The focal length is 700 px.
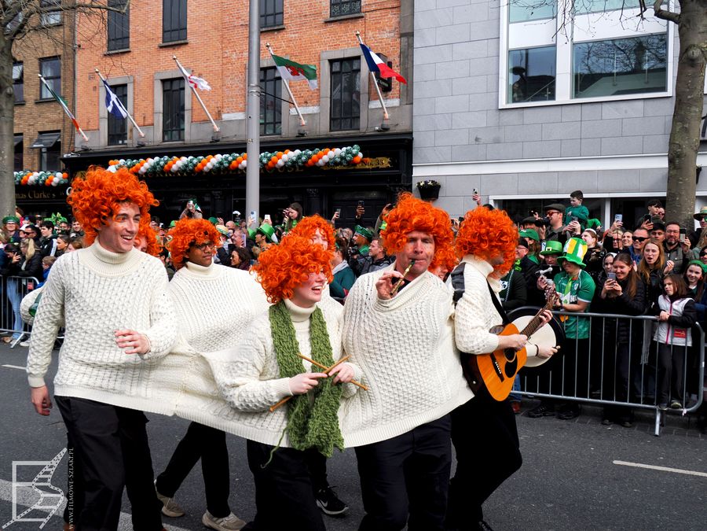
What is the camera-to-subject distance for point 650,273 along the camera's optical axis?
25.0 ft

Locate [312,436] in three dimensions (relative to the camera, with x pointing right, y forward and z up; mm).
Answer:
(-183, 3094, -761)

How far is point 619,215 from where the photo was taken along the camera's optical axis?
10898 millimetres

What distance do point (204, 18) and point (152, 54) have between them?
223 cm

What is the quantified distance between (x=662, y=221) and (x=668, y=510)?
6432mm

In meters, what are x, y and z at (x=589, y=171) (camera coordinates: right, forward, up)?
(5.11, 15.07, 2.02)

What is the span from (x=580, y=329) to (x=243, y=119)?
14.4 metres

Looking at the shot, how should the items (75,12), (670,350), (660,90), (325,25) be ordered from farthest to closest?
(75,12), (325,25), (660,90), (670,350)

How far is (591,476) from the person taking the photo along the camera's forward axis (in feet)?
17.5

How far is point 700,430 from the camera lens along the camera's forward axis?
6734 millimetres

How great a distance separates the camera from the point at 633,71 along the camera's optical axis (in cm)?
1478

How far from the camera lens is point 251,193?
40.6 ft

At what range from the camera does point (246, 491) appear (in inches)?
195

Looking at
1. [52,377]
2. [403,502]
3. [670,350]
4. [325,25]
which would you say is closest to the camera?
[403,502]

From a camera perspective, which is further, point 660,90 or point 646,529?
point 660,90

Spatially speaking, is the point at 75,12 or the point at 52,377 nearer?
the point at 52,377

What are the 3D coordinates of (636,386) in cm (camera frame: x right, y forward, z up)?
(287, 705, -122)

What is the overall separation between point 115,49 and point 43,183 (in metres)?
5.21

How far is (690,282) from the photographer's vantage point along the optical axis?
23.6 feet

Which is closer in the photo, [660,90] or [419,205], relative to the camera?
[419,205]

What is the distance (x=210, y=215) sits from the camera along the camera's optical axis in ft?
68.3

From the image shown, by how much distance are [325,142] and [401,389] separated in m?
15.4

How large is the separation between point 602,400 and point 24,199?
22.9 meters
